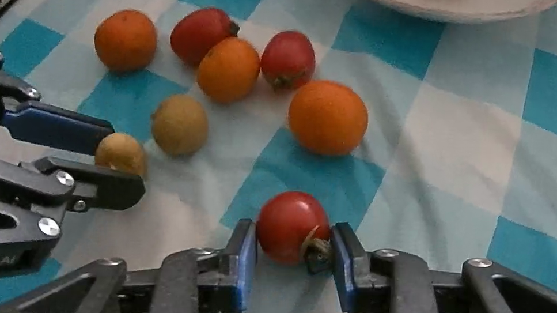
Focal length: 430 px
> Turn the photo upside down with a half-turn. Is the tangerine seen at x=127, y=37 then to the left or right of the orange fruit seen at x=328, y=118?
right
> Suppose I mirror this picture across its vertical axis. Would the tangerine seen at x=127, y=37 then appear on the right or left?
right
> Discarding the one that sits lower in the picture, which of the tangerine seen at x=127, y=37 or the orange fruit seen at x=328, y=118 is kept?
the tangerine
